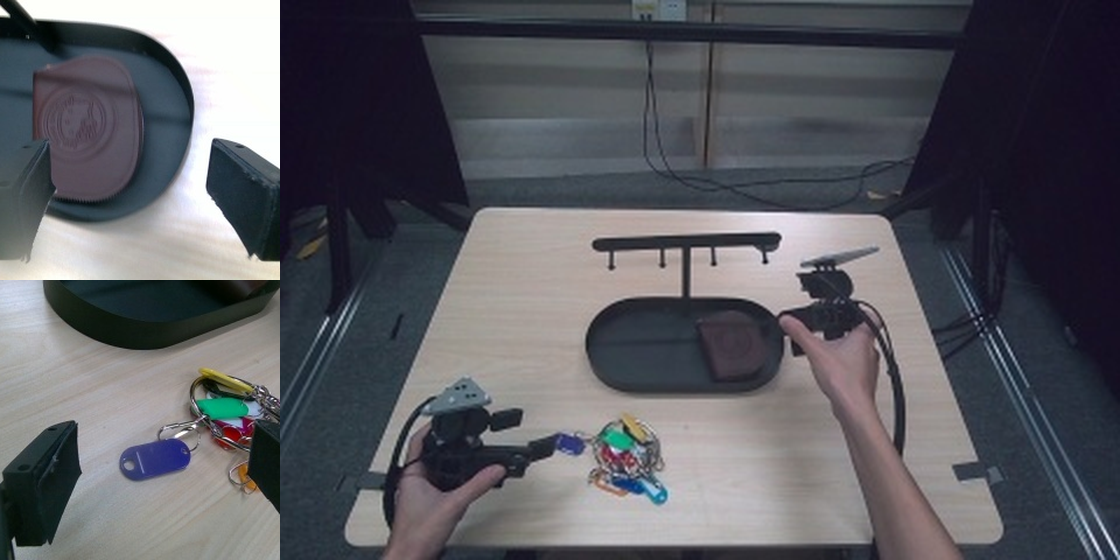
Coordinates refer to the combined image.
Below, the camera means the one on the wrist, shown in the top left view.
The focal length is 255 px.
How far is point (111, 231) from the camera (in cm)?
19.4
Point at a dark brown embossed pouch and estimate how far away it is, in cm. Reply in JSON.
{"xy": [90, 131], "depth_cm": 18.3}
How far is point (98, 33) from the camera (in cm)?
21.2
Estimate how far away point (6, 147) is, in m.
0.237
